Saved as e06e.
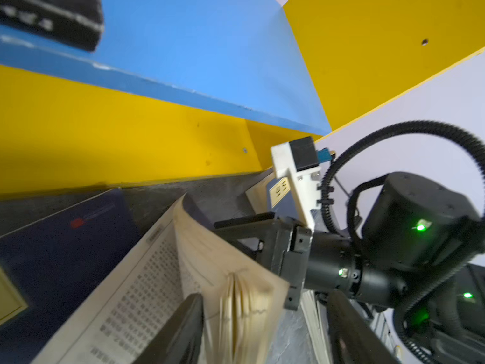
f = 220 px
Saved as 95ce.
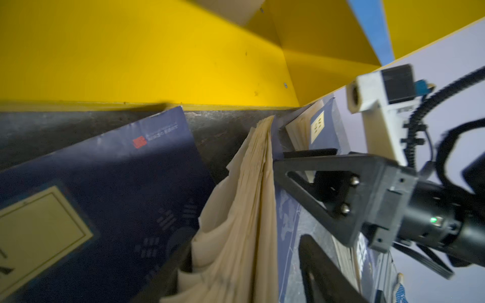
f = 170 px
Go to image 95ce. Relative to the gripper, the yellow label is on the left.
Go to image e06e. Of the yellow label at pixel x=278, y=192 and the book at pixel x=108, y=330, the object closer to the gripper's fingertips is the book.
